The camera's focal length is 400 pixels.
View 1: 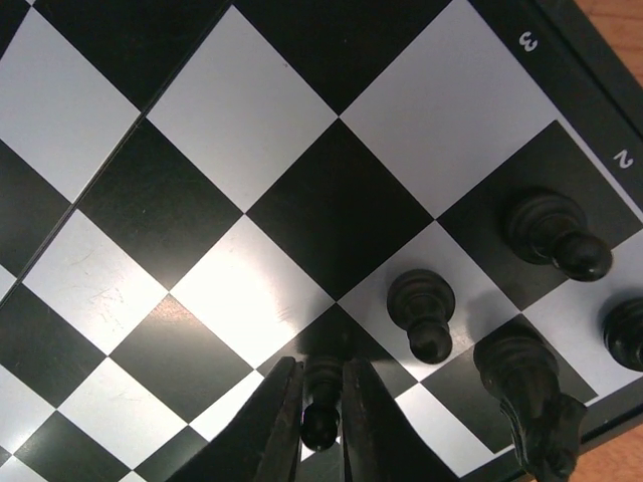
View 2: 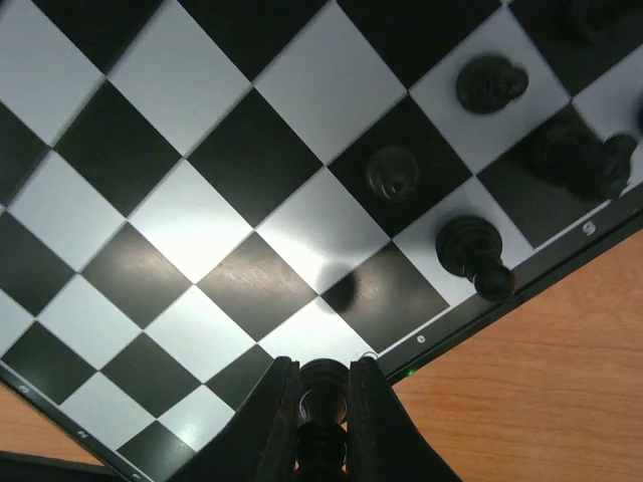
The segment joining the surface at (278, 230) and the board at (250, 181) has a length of 18 millimeters.
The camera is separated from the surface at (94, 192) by 131 millimeters.
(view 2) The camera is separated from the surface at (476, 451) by 176 millimeters.
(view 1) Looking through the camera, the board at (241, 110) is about 87 millimeters away.
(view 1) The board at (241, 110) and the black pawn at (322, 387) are 68 millimeters apart.
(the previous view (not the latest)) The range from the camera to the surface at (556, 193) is 83 millimeters.
